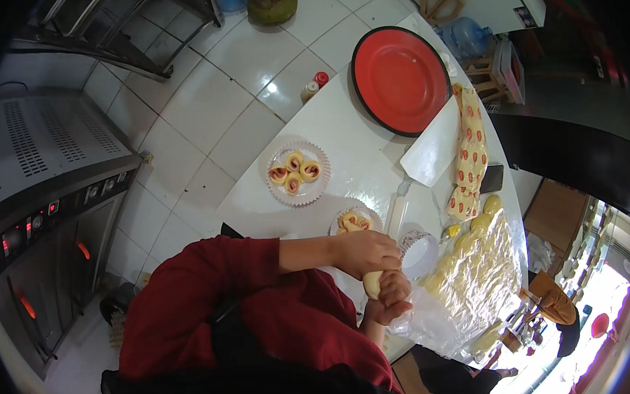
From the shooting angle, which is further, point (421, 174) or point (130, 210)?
point (130, 210)

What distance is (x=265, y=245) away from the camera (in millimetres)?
326

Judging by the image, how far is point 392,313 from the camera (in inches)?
9.85

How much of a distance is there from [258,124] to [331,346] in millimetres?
1095

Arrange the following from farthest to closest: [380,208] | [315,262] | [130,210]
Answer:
1. [130,210]
2. [380,208]
3. [315,262]

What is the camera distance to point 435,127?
0.36m

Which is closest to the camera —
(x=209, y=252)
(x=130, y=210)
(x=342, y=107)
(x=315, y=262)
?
(x=209, y=252)

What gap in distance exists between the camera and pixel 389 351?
1111 millimetres

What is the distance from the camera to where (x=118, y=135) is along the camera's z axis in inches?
35.52

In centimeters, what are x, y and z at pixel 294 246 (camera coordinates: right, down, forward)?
(-3.0, 7.3, 32.5)

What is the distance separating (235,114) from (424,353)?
74.47 inches

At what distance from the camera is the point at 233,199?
0.37 m

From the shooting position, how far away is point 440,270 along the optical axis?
0.47m

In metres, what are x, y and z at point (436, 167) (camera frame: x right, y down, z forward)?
(0.253, -0.064, 0.413)

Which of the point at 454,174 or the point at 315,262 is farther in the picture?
the point at 454,174

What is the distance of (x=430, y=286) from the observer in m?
0.48

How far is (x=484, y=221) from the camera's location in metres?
0.46

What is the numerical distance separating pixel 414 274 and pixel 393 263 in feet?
0.77

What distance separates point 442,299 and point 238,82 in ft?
4.17

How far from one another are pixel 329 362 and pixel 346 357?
36 millimetres

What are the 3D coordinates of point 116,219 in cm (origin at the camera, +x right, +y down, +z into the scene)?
(-112.4, 10.6, 88.9)

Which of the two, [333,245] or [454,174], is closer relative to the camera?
[333,245]

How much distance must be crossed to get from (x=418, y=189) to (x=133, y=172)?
121.5 centimetres
